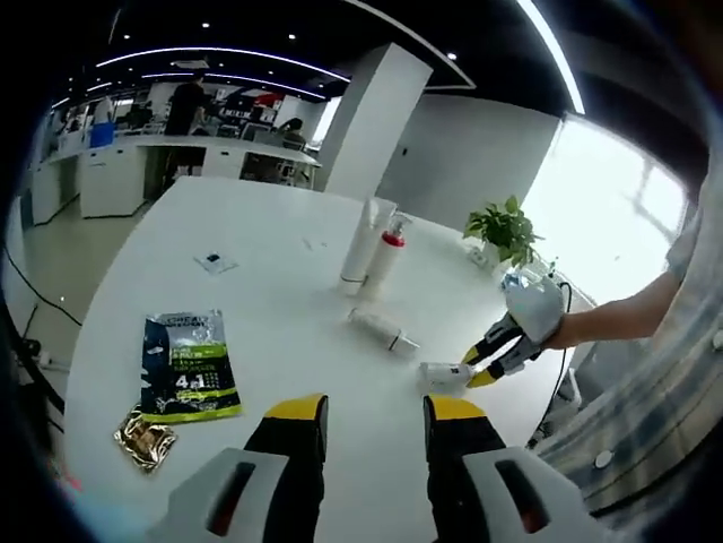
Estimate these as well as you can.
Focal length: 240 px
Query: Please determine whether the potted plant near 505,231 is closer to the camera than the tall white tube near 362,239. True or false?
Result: false
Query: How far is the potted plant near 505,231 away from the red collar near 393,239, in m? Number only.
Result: 0.799
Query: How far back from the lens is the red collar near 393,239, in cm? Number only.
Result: 40.8
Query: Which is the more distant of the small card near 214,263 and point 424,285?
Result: point 424,285
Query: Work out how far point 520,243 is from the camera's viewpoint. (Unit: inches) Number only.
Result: 36.9
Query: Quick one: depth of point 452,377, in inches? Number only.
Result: 12.9
